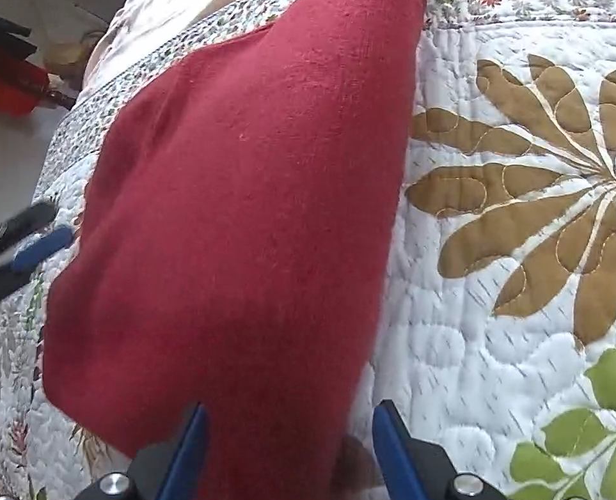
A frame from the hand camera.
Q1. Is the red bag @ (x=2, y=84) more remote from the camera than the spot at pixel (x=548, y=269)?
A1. Yes.

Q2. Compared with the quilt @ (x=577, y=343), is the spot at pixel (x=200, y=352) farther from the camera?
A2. Yes.

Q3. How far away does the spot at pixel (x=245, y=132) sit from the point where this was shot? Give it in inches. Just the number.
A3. 6.8

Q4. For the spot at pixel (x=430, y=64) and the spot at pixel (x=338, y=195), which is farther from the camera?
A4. spot at pixel (x=430, y=64)

